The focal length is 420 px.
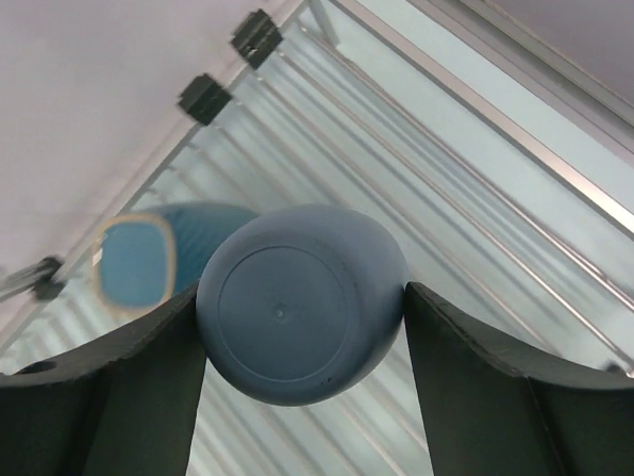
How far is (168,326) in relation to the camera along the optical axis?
0.337ft

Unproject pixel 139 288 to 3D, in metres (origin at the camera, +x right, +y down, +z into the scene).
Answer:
(-0.087, 0.025, 0.202)

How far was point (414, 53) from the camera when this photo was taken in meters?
0.23

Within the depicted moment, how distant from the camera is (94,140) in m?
0.34

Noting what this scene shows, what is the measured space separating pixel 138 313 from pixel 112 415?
13.4 centimetres

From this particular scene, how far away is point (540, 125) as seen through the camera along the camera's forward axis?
0.29 m

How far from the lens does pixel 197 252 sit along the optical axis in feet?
0.66

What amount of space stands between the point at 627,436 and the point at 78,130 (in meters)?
0.37

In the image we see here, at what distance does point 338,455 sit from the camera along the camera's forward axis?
308mm

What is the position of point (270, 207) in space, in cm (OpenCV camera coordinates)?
(-3.8, -2.5, 34.6)

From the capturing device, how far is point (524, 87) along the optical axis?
303 millimetres

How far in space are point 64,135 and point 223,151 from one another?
0.403ft

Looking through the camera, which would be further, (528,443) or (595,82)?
(595,82)

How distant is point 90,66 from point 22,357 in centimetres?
28.7

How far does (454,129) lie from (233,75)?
16.5 cm

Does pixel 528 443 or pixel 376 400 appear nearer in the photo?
pixel 528 443

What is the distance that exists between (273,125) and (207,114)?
75 millimetres

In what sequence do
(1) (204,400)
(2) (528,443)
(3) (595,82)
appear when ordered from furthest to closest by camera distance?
(1) (204,400) → (3) (595,82) → (2) (528,443)

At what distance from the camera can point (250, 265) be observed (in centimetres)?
12.0

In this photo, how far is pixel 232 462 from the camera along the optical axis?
0.33 metres

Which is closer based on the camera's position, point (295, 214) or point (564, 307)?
point (295, 214)

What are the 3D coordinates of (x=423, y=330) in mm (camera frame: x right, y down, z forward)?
(32, 28, 124)

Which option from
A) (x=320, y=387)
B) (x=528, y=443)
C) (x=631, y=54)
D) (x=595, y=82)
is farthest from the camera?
(x=595, y=82)
